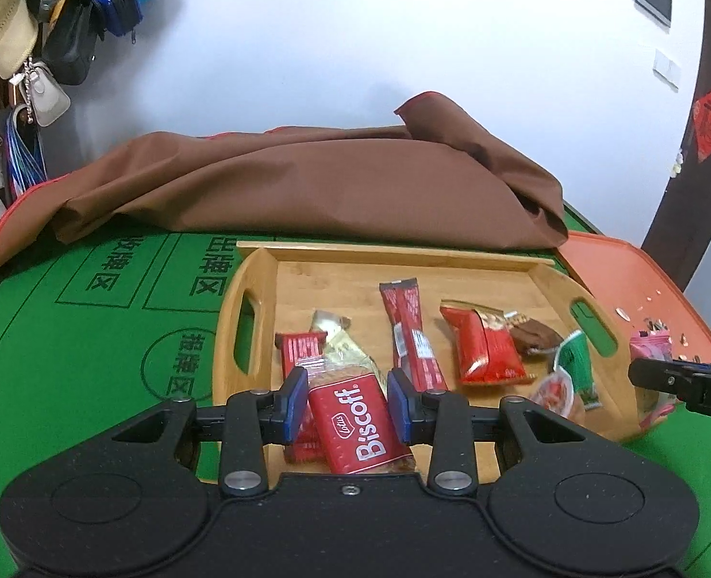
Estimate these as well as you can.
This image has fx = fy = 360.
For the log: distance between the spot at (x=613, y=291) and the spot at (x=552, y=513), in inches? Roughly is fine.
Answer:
20 inches
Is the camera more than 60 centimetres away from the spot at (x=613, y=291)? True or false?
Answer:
False
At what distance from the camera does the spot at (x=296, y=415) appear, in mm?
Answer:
114 millimetres
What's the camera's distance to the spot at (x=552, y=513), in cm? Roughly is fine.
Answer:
5 centimetres
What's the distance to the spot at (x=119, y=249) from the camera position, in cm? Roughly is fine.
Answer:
36 centimetres
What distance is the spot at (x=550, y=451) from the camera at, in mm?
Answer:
66 millimetres
